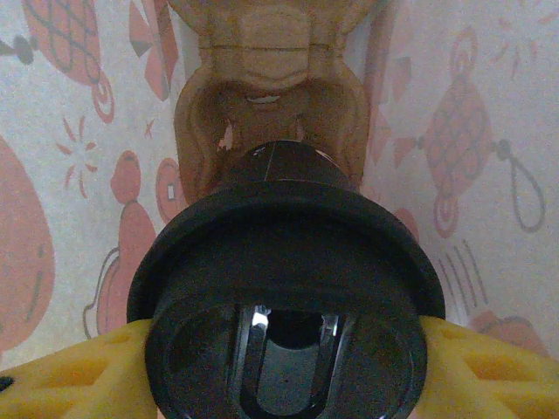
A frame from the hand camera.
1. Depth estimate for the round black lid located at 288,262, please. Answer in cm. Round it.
7
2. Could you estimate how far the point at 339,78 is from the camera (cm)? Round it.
17
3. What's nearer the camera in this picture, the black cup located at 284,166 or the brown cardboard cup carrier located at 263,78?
black cup
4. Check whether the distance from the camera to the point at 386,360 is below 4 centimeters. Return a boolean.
false
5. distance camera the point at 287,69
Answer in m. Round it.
0.16
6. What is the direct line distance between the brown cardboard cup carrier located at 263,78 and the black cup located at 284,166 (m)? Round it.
0.06
